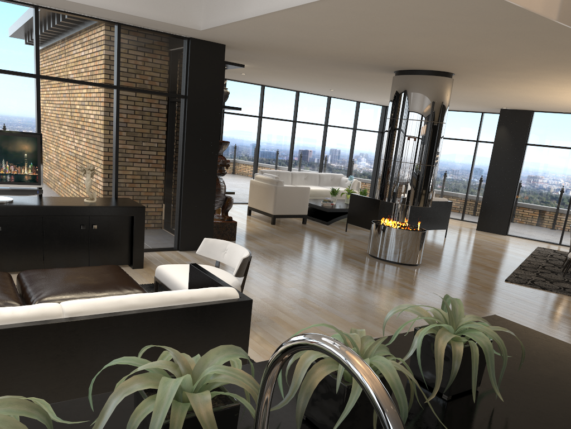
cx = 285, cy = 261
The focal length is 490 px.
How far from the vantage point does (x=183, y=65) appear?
6.24 meters

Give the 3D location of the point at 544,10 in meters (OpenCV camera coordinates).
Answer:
(0.64, -0.62, 1.21)

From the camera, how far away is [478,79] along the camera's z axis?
7.04 meters

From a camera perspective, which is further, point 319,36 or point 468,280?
point 468,280

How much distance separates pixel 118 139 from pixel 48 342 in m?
4.24

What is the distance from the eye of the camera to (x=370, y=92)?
10384mm

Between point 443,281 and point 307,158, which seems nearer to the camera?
point 443,281

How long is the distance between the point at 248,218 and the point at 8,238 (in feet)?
17.6

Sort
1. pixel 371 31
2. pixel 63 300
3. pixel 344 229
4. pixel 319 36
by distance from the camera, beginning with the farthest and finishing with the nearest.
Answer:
pixel 344 229, pixel 319 36, pixel 371 31, pixel 63 300

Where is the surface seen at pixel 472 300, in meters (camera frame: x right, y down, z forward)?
(2.26, 0.46, 5.96)

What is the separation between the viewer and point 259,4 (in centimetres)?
457

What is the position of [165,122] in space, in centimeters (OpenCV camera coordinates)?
(-153, -178, 631)

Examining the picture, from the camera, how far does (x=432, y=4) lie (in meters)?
3.66

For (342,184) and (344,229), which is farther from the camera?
(342,184)

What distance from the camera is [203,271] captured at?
3.32 m

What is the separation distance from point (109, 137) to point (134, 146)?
1.07 feet

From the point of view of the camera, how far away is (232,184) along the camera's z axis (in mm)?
11543

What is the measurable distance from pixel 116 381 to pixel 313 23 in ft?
12.3

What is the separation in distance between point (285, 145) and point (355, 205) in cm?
356

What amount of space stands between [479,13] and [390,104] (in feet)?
11.4

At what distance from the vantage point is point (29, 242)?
16.9ft

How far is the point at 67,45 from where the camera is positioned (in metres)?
5.47

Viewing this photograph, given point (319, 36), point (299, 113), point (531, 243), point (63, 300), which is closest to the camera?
point (63, 300)
